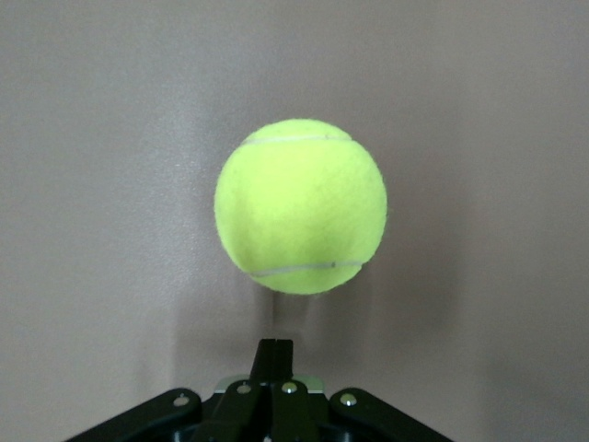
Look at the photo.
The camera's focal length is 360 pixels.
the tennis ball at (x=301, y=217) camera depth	11.2 centimetres.
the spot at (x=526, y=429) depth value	17.2 centimetres.
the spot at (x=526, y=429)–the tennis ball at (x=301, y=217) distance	16.2 centimetres.
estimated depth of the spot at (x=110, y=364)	15.8 centimetres.
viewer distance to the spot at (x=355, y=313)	16.4 centimetres.
